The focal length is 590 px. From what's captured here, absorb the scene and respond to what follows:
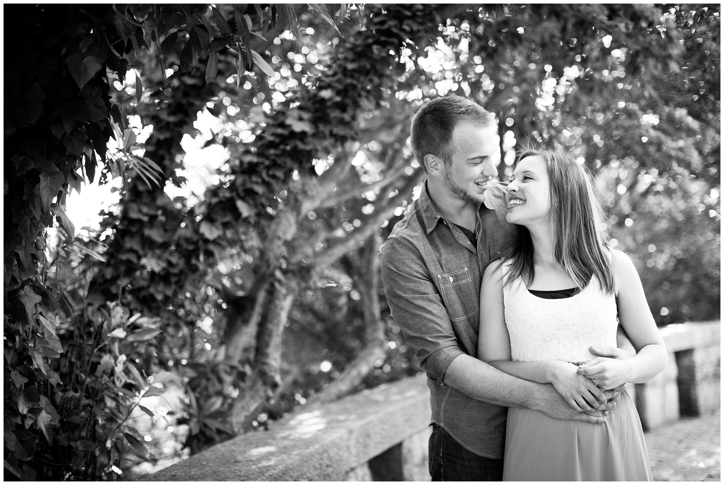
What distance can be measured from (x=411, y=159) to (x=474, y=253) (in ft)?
10.3

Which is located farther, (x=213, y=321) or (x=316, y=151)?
(x=213, y=321)

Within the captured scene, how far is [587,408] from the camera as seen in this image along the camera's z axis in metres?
1.89

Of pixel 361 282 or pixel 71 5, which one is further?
pixel 361 282

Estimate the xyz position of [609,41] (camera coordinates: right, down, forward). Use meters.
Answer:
(1.58, -1.28, 3.74)

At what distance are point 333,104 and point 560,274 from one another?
200cm

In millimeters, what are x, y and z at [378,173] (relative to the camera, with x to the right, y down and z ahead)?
(178, -760, 6488)

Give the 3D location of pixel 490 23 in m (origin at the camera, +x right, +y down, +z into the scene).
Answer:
(0.85, -1.44, 3.85)

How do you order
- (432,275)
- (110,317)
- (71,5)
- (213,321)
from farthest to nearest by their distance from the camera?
(213,321) → (110,317) → (432,275) → (71,5)

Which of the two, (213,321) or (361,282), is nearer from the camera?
(213,321)

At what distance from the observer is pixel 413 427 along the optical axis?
3836 millimetres

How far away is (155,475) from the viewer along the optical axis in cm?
260

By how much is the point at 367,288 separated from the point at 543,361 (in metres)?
3.89

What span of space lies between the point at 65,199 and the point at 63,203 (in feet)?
0.08

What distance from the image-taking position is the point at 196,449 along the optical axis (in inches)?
144

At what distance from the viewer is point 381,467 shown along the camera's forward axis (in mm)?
3740

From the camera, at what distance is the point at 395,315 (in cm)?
224

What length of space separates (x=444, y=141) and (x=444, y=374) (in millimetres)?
921

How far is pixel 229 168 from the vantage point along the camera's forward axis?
3713 millimetres

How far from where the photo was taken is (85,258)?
3.13 metres

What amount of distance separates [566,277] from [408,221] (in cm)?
65

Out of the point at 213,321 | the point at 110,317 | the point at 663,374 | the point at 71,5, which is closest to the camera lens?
the point at 71,5

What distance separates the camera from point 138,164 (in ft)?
8.61
